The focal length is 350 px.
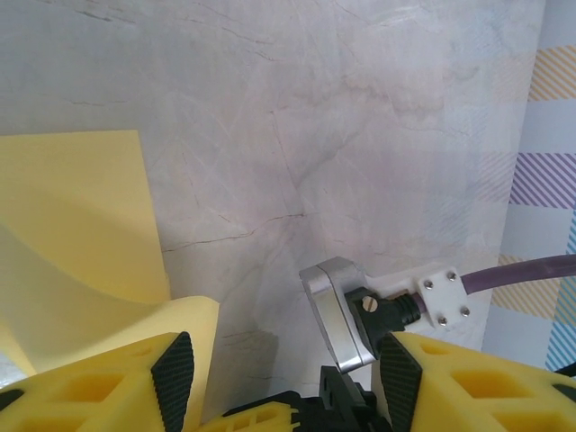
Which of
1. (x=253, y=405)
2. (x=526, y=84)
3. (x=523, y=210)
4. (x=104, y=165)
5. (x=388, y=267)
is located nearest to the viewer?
(x=104, y=165)

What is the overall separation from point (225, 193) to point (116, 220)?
1.89 inches

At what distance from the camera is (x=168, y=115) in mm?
133

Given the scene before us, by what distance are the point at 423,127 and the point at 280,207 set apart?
17.3 cm

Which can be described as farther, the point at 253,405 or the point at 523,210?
the point at 523,210

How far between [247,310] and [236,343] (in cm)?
1.7

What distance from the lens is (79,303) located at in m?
0.120

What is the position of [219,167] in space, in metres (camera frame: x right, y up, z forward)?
(-0.027, 0.021, 0.153)

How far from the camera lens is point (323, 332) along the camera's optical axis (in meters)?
0.143

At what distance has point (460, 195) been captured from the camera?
0.377 meters

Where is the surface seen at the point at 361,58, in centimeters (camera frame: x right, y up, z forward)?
(4.8, 9.7, 21.5)

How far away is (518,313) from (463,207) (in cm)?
29.5

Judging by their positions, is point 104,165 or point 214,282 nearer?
point 104,165

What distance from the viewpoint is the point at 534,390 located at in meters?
0.060

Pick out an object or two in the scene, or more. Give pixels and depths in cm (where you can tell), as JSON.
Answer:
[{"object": "silver bracket", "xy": [335, 310], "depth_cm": 13.8}, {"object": "purple cable", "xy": [526, 268]}]

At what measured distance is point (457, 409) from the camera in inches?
2.18

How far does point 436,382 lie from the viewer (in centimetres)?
6.3

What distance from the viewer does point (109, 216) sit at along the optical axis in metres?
0.123
